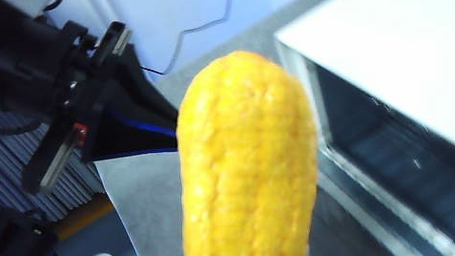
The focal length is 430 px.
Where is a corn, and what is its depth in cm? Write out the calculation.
Pixel: (247, 132)
Edge pixels: (183, 233), (307, 234)
Span in pixels = √((307 - 183)² + (234 - 233)²) = 124 px
Actual span ≈ 3.2 cm
Depth = focal length × actual span / span in pixels = 430 × 3.2 / 124 = 11.1 cm
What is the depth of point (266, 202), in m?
0.105
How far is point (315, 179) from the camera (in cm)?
11.6
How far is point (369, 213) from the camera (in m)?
0.516
